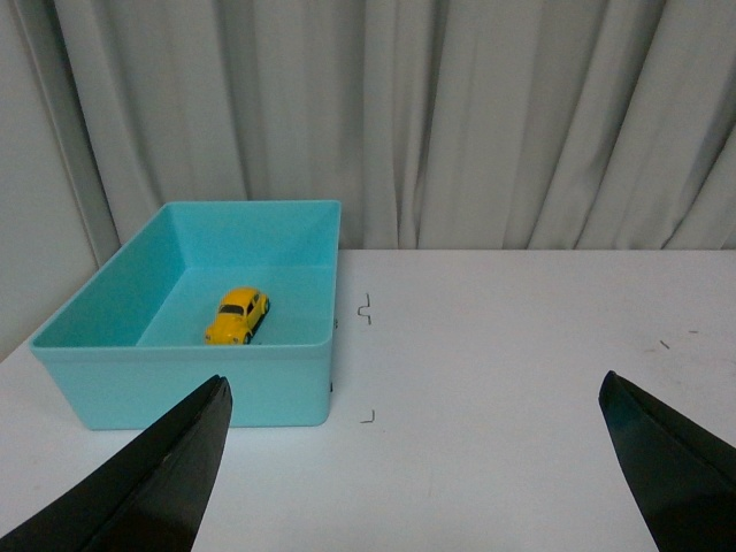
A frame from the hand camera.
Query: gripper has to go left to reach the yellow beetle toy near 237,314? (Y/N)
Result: Y
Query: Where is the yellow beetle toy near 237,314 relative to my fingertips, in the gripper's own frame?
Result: 5.6 inches left; 7.7 inches down; 12.5 inches forward
